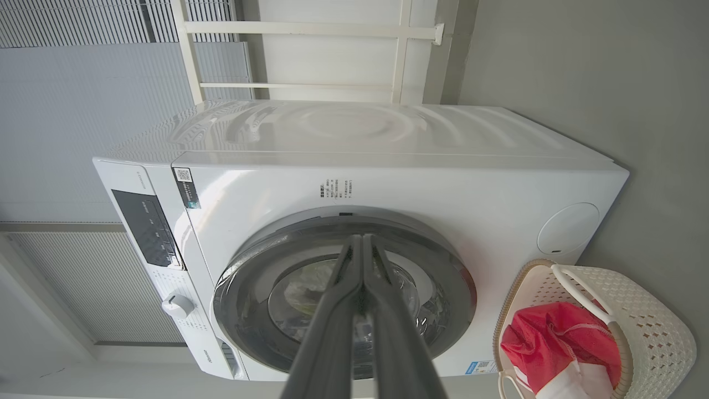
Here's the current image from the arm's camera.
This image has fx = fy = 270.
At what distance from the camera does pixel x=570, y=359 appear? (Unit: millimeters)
362 millimeters or so.
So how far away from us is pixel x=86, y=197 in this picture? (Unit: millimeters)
Estimated at 1179 millimeters.
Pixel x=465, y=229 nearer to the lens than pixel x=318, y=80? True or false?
True.
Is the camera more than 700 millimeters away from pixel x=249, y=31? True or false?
True.
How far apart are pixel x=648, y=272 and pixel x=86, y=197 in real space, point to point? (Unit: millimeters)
That's roughly 1814 millimeters.
